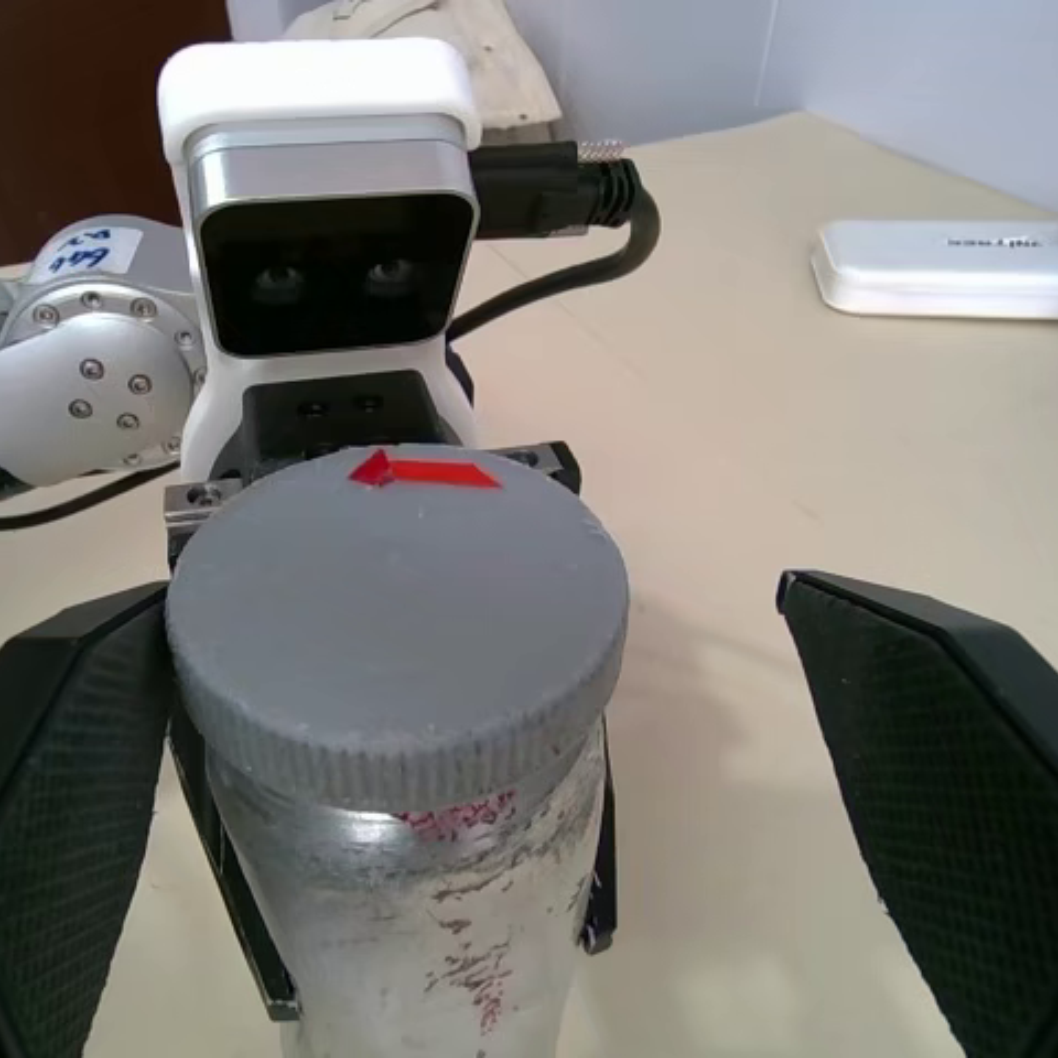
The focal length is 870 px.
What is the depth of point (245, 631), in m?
0.09
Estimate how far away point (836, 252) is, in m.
0.54
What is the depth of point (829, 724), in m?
0.09
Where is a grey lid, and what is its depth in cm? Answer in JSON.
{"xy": [395, 649], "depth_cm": 8.1}
